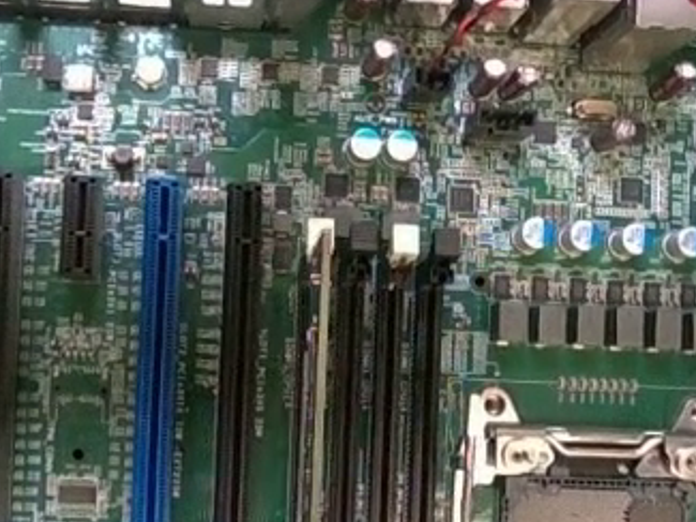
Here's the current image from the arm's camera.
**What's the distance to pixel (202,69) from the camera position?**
I'd say 22.4 centimetres.

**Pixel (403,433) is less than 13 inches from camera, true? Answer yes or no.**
yes

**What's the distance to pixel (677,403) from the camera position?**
Close to 23.4 centimetres.

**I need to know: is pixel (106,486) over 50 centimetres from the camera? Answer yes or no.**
no

